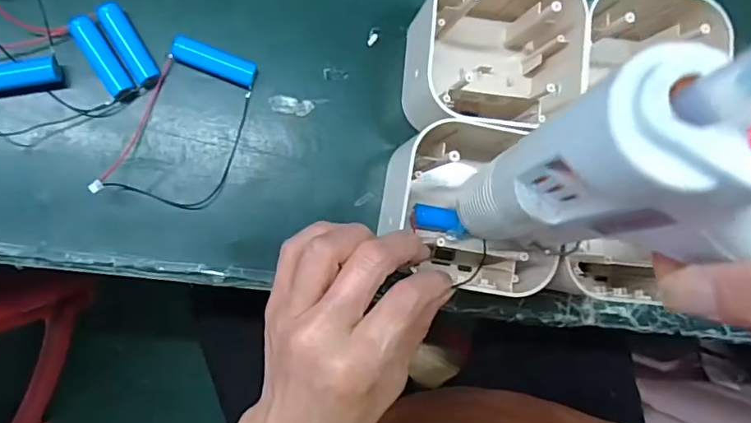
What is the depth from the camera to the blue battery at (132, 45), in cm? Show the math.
Opposite edges: (103, 4), (153, 85)
True size across the line of sight ≈ 5.7 cm
Size in pixels = √((153 - 103)² + (85 - 4)²) = 95 px
Focal length ≈ 520 px
Depth = focal length · true size / size in pixels = 520 · 5.7 / 95 = 31.2 cm
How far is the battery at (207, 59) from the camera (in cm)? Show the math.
Opposite edges: (171, 45), (255, 78)
True size across the line of sight ≈ 5.5 cm
Size in pixels = √((255 - 171)² + (78 - 45)²) = 90 px
Depth = focal length · true size / size in pixels = 520 · 5.5 / 90 = 31.8 cm
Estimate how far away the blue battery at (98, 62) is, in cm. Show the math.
Opposite edges: (75, 17), (127, 97)
True size across the line of sight ≈ 5.6 cm
Size in pixels = √((127 - 75)² + (97 - 17)²) = 95 px
Depth = focal length · true size / size in pixels = 520 · 5.6 / 95 = 30.7 cm
